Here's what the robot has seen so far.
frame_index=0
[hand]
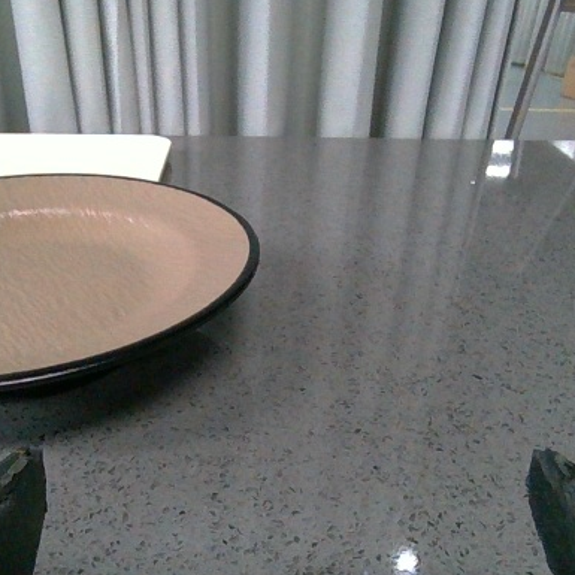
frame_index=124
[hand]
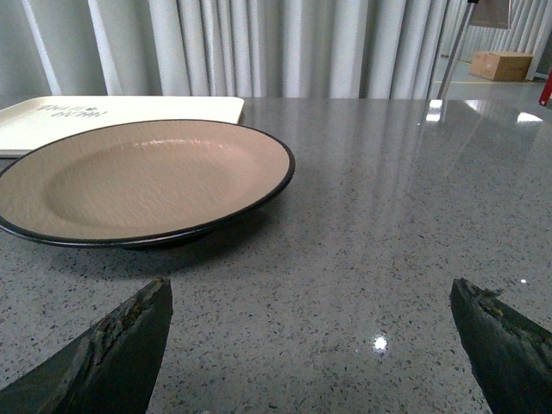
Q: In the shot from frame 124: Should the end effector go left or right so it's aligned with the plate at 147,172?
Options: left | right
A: left
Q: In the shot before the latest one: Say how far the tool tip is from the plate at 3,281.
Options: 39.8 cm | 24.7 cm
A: 24.7 cm
